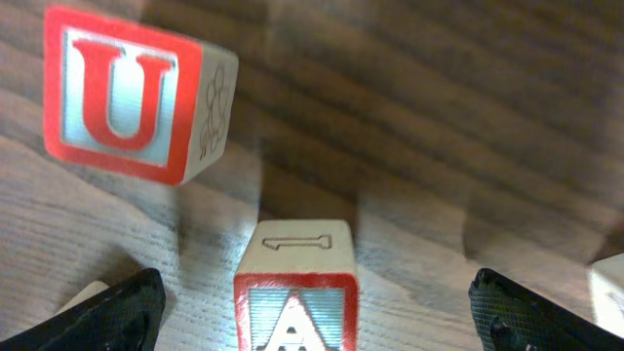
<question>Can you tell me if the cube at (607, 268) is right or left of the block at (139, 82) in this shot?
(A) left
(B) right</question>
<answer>B</answer>
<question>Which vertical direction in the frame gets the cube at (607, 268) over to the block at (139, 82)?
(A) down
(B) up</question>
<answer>B</answer>
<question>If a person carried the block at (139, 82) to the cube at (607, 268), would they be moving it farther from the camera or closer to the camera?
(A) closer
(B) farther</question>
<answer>B</answer>
